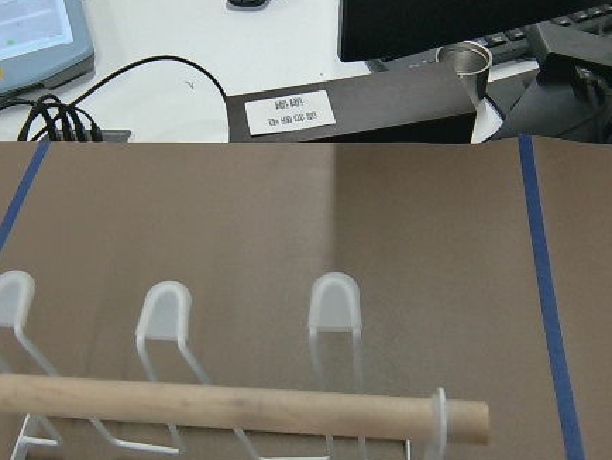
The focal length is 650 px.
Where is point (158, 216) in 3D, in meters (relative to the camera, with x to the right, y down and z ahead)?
(-0.113, -0.010, 0.498)

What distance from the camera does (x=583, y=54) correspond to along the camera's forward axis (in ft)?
2.165

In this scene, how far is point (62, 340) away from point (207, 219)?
5.38 inches

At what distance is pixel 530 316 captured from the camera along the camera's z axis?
428mm

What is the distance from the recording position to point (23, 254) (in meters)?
0.480

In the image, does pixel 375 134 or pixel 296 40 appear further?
pixel 296 40

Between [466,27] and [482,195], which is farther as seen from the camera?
[466,27]

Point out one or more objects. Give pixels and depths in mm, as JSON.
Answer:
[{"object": "wooden dowel", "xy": [151, 402], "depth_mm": 214}]

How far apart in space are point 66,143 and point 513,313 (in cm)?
38.5

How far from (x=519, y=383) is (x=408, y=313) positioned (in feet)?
0.263

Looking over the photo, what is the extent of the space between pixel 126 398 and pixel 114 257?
27.4cm

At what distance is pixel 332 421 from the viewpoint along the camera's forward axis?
20.9 cm

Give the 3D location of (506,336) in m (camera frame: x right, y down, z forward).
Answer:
(0.128, 0.068, 0.420)

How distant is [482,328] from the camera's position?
0.424 m

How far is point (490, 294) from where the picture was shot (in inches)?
17.34

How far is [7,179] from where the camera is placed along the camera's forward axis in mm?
531

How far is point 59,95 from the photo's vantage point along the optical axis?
2.495 feet

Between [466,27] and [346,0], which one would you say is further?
[466,27]
